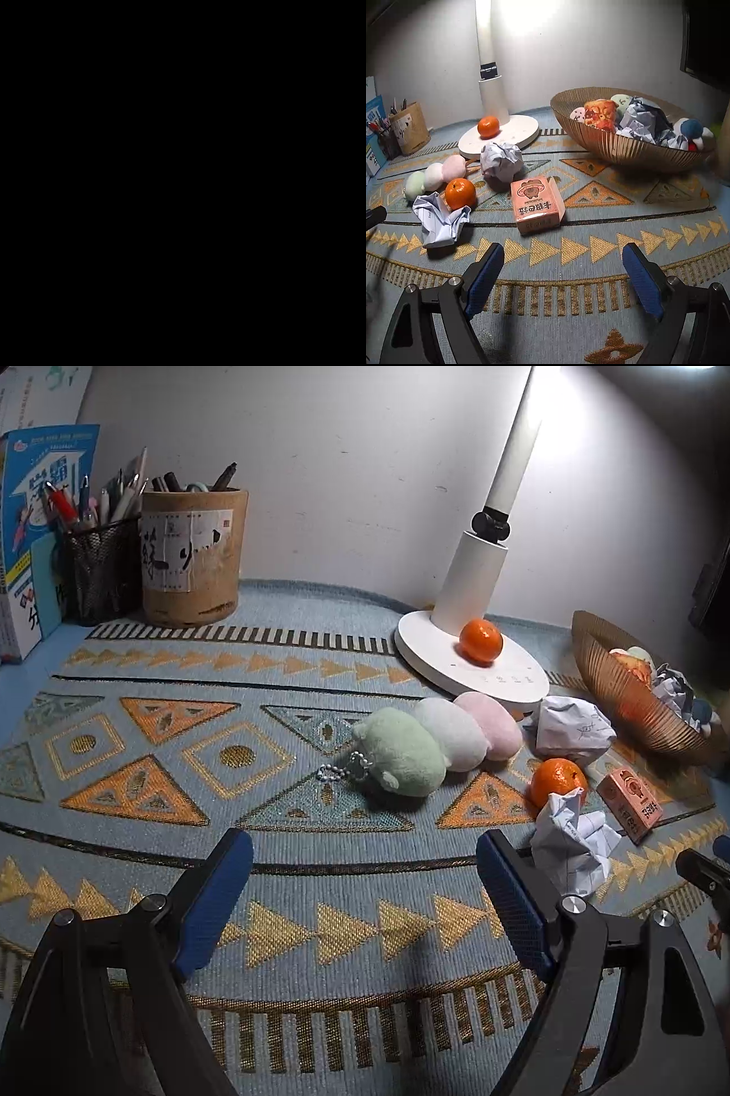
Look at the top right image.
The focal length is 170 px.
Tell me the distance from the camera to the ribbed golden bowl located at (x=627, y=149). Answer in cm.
From the viewpoint of this photo, the ribbed golden bowl located at (x=627, y=149) is 15.3 centimetres away.
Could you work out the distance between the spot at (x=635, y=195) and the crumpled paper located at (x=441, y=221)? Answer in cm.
The Euclidean distance from the spot at (x=635, y=195) to the crumpled paper located at (x=441, y=221) measures 22.3 centimetres.
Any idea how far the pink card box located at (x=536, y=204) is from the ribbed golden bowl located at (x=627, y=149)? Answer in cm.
Going straight from the pink card box located at (x=536, y=204) to the ribbed golden bowl located at (x=627, y=149) covers 10.3 centimetres.
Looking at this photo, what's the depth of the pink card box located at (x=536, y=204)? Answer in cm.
The z-distance from the camera to the pink card box located at (x=536, y=204) is 16.1 centimetres.
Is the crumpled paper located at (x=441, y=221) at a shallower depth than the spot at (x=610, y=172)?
Yes
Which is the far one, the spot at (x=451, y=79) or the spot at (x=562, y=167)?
Ranking the spot at (x=451, y=79) and the spot at (x=562, y=167) by depth, the farther comes out as the spot at (x=451, y=79).
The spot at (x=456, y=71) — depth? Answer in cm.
Judging by eye, the spot at (x=456, y=71) is 30.6 centimetres from the camera.
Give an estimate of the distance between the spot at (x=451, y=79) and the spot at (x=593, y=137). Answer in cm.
From the spot at (x=451, y=79) to the spot at (x=593, y=137) it is 38.0 centimetres.
